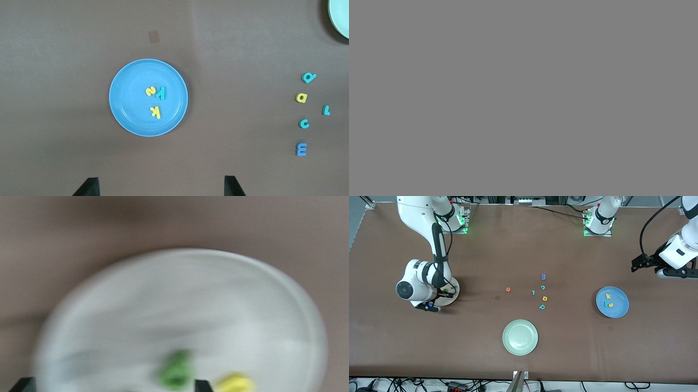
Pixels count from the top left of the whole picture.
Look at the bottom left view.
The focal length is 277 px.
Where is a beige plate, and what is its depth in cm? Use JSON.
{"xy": [277, 298], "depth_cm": 18.7}
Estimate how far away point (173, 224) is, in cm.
17.8
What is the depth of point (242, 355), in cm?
21.4
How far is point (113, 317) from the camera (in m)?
0.196
